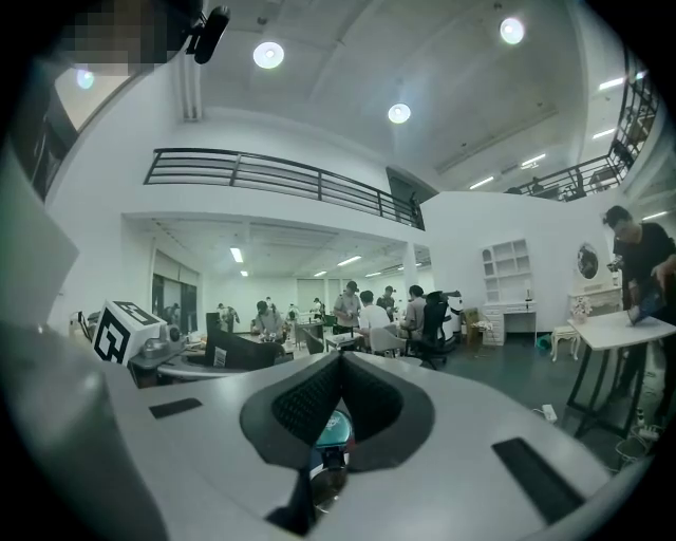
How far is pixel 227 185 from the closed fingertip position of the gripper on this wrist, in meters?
3.31

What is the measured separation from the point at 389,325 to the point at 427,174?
6.77m

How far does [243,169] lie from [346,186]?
2.19 m

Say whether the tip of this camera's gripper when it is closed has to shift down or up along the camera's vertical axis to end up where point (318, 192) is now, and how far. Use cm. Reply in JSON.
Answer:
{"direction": "up", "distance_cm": 168.2}

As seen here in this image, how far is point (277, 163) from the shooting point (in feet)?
9.02

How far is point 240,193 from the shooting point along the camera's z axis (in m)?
2.18

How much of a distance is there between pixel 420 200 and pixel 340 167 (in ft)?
18.27

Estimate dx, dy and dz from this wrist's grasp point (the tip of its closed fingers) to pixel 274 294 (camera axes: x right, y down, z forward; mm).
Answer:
(-2877, 897, 6594)

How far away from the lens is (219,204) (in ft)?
6.64

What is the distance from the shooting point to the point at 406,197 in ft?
21.42

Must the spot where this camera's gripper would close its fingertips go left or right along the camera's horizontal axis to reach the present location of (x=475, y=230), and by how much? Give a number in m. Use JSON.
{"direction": "right", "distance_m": 3.360}

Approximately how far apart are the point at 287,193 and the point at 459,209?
4304 mm

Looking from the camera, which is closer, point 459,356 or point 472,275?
point 459,356

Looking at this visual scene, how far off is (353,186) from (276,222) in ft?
7.11

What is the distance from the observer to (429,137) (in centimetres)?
425.5

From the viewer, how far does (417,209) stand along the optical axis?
487.3cm

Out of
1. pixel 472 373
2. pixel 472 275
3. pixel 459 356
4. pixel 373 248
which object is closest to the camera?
pixel 472 373

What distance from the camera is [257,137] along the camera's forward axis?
269.7 cm

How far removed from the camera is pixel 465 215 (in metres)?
3.42

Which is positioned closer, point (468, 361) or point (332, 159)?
point (468, 361)

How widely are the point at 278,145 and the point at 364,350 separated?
14.561ft

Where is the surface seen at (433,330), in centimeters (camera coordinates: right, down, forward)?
(143.4, 87.9, 216.4)

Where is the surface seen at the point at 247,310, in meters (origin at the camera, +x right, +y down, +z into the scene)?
(-3.886, 1.582, 6.124)

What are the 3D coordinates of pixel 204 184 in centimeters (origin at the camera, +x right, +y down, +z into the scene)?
(-218.6, -142.9, 192.7)

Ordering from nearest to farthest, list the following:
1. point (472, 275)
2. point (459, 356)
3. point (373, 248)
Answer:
point (459, 356) < point (472, 275) < point (373, 248)

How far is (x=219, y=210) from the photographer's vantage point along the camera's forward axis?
202.2 centimetres

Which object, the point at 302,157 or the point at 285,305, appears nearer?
the point at 302,157
